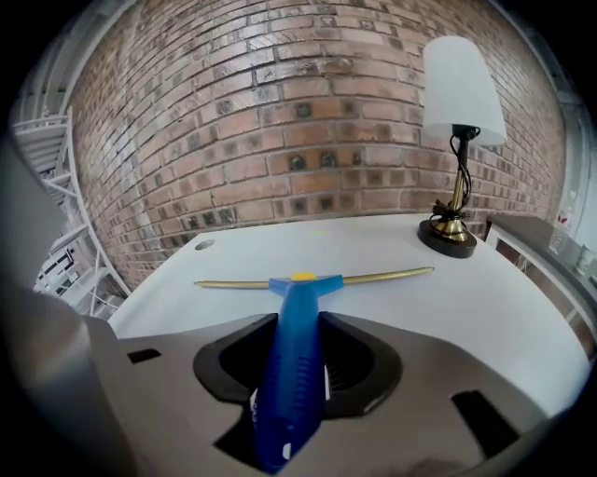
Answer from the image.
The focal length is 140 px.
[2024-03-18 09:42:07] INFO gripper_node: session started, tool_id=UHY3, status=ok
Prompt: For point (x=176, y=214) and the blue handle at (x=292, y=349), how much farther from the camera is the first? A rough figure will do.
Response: 34 centimetres

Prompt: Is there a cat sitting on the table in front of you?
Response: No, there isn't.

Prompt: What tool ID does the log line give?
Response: UHY3

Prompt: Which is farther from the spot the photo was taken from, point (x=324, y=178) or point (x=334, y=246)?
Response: point (x=324, y=178)

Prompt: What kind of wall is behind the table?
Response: A brick wall.

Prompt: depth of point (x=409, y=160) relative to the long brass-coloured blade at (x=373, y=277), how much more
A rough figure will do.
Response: 11 centimetres

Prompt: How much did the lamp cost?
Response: I can't tell from the photo.

